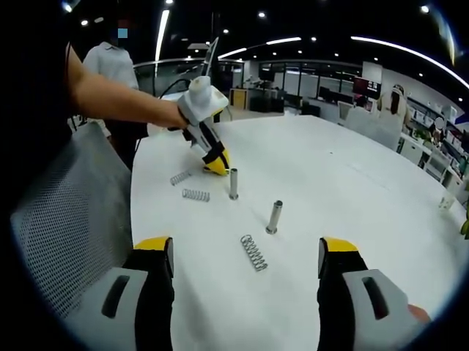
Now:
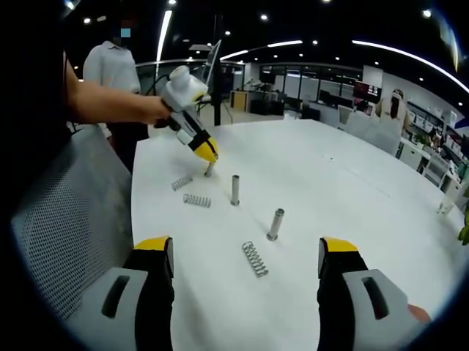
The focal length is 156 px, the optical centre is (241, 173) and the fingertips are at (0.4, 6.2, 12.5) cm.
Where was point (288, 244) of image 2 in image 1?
[287, 237]
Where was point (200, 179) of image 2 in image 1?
[199, 174]
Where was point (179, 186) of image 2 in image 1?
[178, 180]
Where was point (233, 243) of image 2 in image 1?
[231, 237]
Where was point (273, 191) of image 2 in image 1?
[272, 184]
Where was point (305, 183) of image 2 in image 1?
[304, 177]
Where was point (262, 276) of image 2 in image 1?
[261, 270]
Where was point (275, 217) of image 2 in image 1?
[274, 209]
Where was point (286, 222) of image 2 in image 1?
[284, 216]
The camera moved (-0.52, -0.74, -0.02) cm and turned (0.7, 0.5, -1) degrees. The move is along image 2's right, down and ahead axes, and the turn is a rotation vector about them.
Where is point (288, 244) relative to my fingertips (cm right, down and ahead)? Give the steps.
Same point in image 1: (287, 237)
Lens distortion: too large to triangulate
Depth ≈ 20.5 cm
Right of the camera ≈ 6.9 cm
Down from the camera ≈ 10.5 cm
Offset = (right, down, depth) − fingertips = (6.9, 10.5, 20.5) − (0.4, 6.2, 12.5) = (6.5, 4.3, 8.0) cm
Between the fingers? no
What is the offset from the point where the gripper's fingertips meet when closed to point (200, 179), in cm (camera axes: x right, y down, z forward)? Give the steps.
Same point in image 1: (199, 174)
Lens distortion: small
Corrected for the turn = (199, 174) rotated by (-0.7, -0.5, 1) degrees = (198, 175)
Disparity in y = 175 − 179 = -4 px, too small to triangulate
Depth ≈ 34.3 cm
Right of the camera ≈ -9.2 cm
Down from the camera ≈ 1.3 cm
Offset = (right, down, depth) − fingertips = (-9.2, 1.3, 34.3) − (0.4, 6.2, 12.5) = (-9.6, -4.9, 21.8) cm
Between the fingers? no
